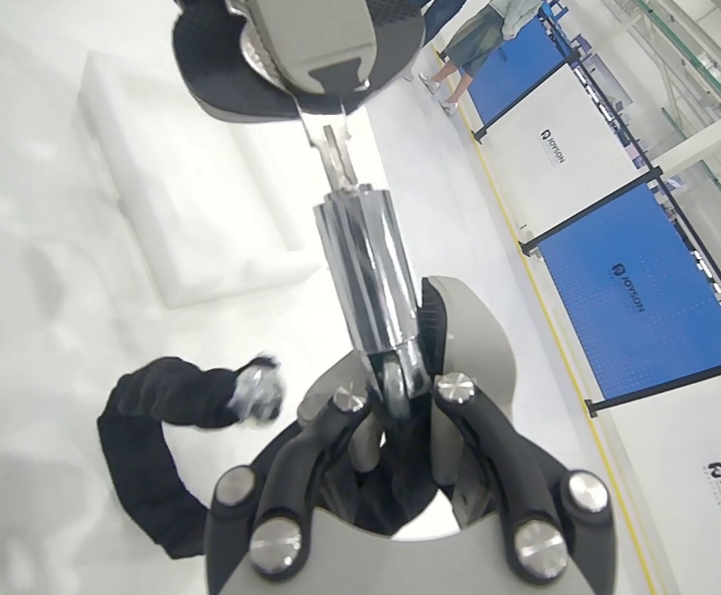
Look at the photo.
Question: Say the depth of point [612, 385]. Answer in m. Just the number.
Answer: 2.43

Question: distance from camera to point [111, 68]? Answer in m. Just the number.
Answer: 0.37

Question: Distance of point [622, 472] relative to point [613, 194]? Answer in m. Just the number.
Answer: 2.09

